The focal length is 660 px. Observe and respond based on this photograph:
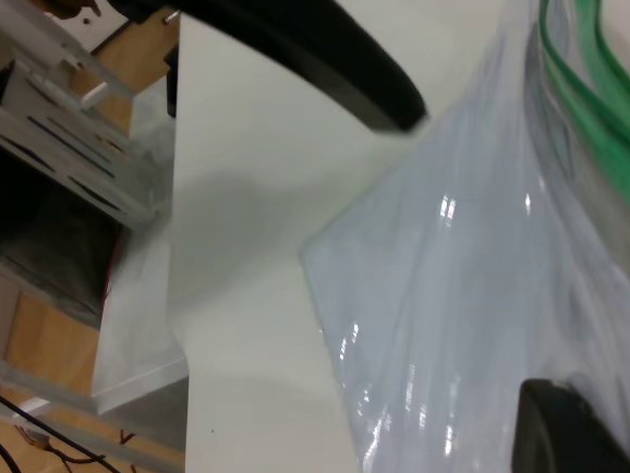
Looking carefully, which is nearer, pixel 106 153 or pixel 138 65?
pixel 106 153

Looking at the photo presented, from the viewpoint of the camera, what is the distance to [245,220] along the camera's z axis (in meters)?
0.460

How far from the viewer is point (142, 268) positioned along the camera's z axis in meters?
1.108

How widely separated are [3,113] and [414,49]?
29.39 inches

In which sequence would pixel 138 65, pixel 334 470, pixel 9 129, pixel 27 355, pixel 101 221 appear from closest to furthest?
pixel 334 470 → pixel 9 129 → pixel 101 221 → pixel 27 355 → pixel 138 65

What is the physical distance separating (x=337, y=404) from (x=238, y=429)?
6.8 centimetres

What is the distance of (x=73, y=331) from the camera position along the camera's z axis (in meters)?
2.015

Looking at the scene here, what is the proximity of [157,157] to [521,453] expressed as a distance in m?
1.215

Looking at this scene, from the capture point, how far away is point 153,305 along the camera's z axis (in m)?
1.034

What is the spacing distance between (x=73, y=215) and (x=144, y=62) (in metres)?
1.729

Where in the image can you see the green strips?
(617, 140)

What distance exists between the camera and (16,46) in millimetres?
1268

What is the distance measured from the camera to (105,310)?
1.120 m

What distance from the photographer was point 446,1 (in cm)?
43.6

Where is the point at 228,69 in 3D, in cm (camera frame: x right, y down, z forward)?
(-7.4, -14.4, 57.3)

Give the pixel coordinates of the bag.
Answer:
(462,303)

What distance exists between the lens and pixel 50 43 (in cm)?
126.3

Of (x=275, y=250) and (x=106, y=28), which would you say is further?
(x=106, y=28)

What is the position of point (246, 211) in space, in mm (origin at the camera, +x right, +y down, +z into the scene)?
(-48, -17, 464)
